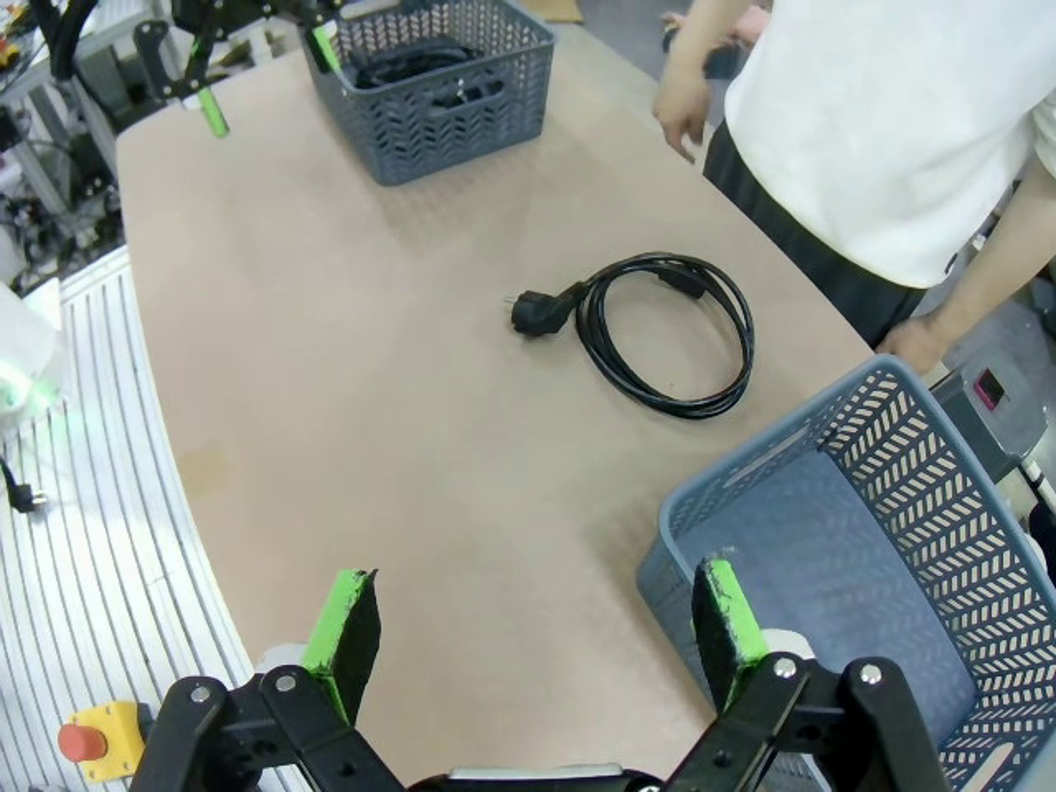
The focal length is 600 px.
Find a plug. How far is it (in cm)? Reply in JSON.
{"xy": [540, 314], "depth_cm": 47.6}
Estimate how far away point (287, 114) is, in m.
0.653
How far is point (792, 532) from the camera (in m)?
0.426
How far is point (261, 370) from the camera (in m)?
0.482
